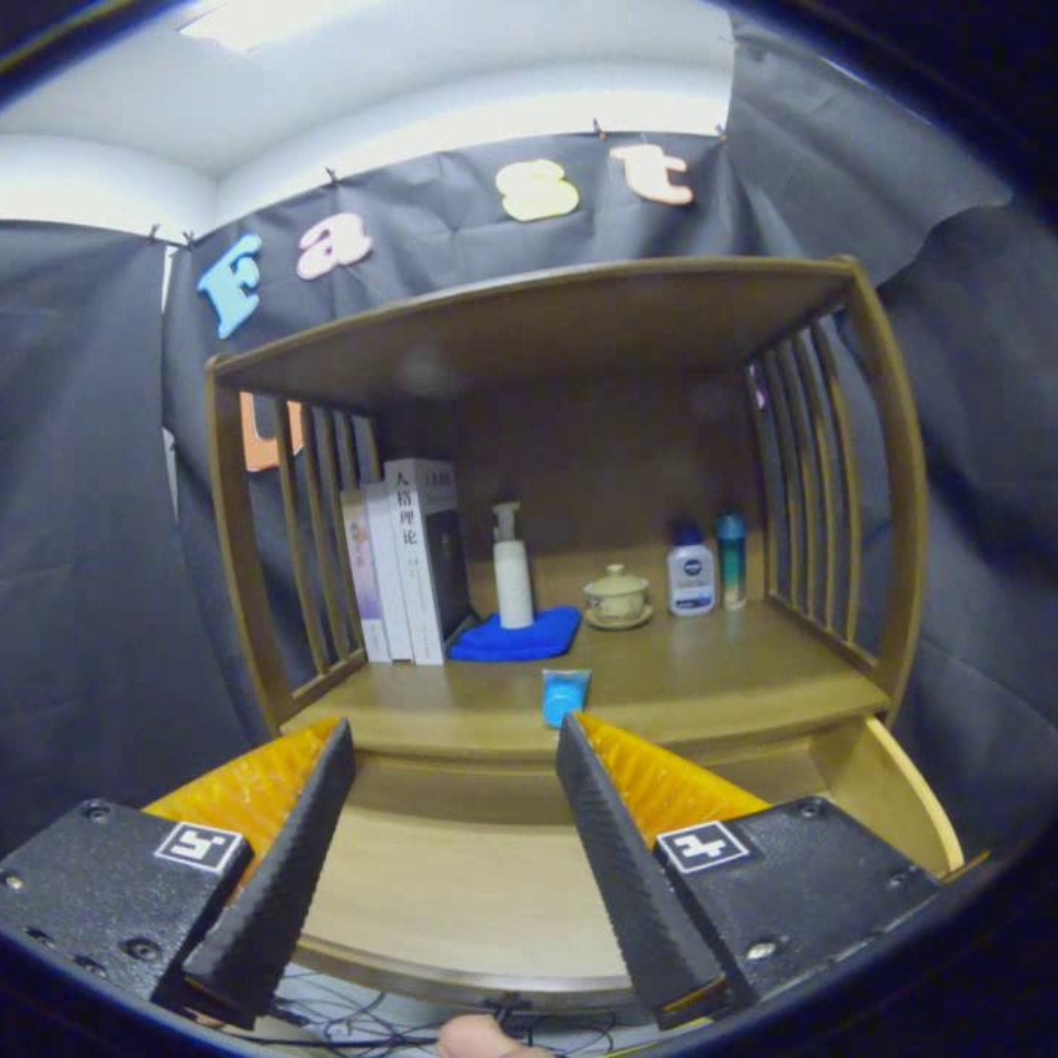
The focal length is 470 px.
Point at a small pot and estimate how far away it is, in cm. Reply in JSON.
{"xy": [617, 592], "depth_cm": 54.8}
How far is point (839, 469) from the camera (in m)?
0.324
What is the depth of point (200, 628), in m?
1.092
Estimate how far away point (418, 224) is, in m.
0.960
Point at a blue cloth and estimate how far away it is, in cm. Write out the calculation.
Position in the image: (487, 644)
Edges: (453, 644), (577, 629)
Span in the image = sqrt((577 - 453)^2 + (644 - 629)^2) = 125 px
Real span: about 15.0 cm
Distance = focal length * real span / span in the image = 470 * 15.0 / 125 = 56.4 cm
